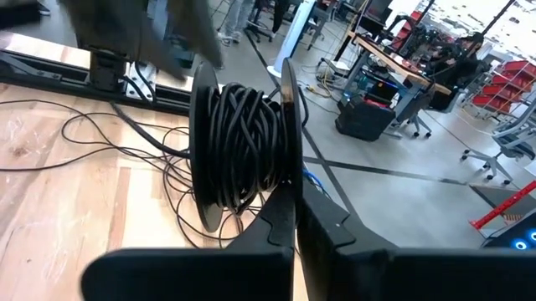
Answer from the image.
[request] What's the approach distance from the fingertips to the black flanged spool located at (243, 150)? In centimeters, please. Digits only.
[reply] 1.2
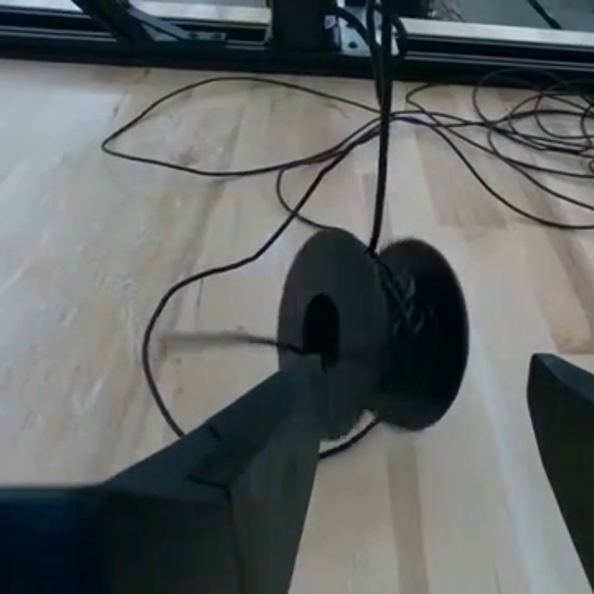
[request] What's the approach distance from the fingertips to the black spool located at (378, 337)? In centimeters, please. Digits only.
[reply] 4.6
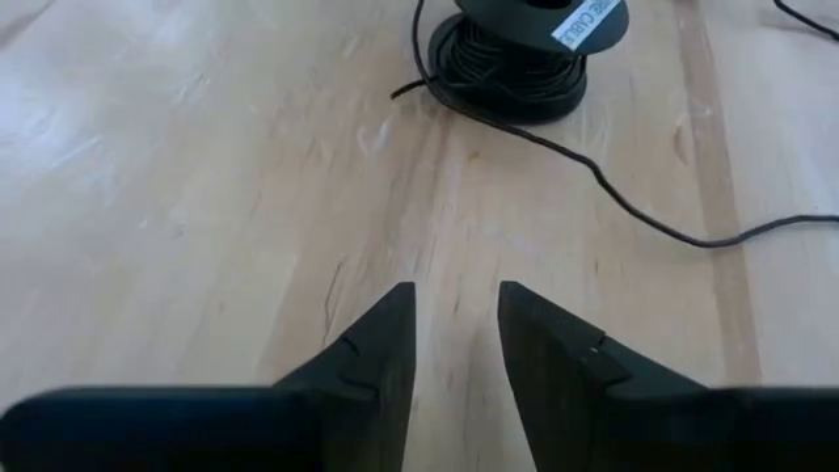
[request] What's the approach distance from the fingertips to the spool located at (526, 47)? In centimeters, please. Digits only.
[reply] 5.2
